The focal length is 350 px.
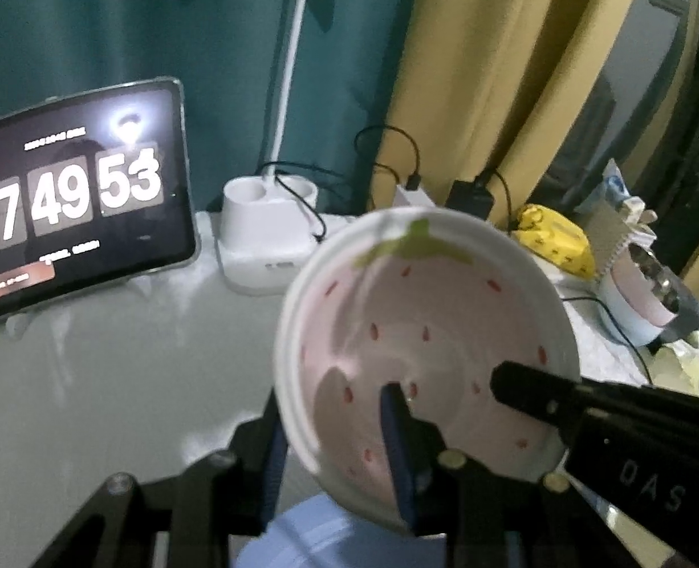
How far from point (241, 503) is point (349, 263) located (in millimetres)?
95

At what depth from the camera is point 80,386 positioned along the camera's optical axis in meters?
0.196

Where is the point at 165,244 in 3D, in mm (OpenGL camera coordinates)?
(-164, 37, -281)

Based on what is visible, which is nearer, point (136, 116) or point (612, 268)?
point (136, 116)

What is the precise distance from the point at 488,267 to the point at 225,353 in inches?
7.88

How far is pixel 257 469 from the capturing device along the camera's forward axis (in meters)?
0.072

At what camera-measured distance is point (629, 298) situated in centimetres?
32.5

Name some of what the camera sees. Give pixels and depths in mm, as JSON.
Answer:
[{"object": "strawberry bowl", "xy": [427, 337], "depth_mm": 164}, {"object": "table", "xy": [80, 394], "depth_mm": 191}]

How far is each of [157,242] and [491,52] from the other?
1.170 ft

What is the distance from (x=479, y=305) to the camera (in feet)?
0.507

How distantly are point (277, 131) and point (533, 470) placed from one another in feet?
0.992

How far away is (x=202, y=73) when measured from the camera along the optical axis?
0.825ft

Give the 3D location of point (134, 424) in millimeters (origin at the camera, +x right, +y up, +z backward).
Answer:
(-146, -94, -192)

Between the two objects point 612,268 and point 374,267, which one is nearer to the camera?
point 374,267

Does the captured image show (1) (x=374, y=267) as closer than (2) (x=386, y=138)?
Yes

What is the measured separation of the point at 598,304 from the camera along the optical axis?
0.385 m

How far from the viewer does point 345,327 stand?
150mm

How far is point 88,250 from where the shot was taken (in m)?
0.239
